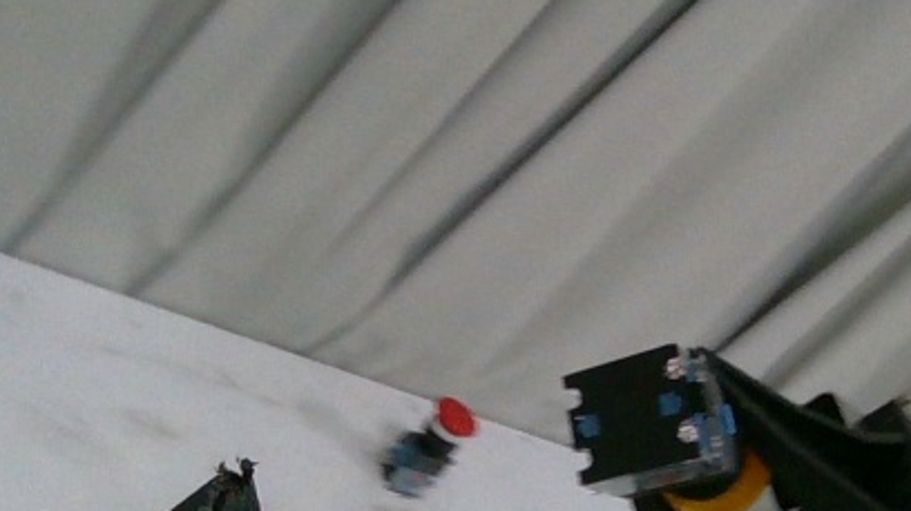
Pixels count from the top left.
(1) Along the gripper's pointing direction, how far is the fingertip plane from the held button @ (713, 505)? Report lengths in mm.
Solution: 134 mm.
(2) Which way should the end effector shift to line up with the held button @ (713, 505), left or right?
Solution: Right.
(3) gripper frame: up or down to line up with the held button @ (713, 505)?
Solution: Down.
